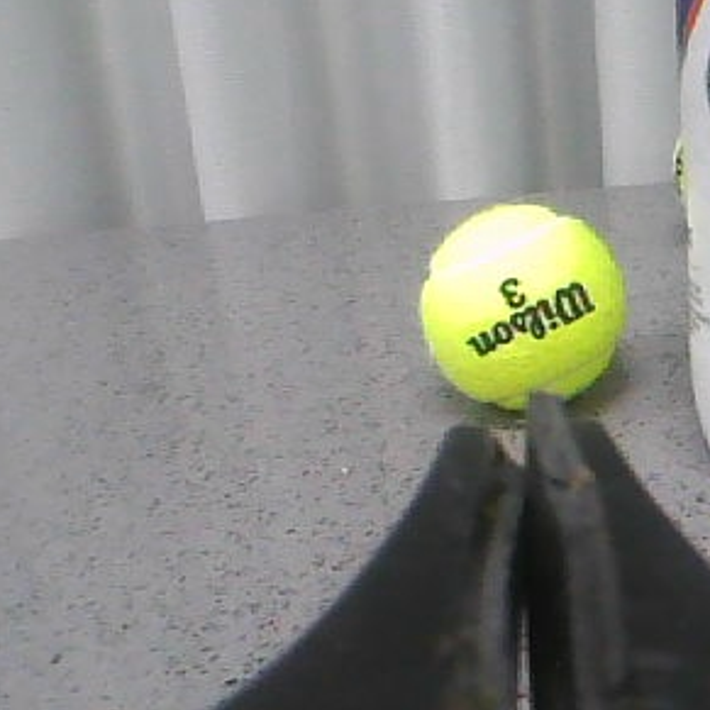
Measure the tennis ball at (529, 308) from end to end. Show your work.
True size ≈ 6.4 cm
Endpoints: (428, 275), (617, 338)
Size in the image = √((617 − 428)² + (338 − 275)²) = 199 px
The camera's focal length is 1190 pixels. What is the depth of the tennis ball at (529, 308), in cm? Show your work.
Depth = focal length × true size / size in the image = 1190 × 6.4 / 199 = 38.3 cm
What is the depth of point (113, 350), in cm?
49.5
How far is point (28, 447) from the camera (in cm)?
41.1
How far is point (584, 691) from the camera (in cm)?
8.2
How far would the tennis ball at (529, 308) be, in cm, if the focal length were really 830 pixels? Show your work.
Depth = focal length × true size / size in the image = 830 × 6.4 / 199 = 26.7 cm
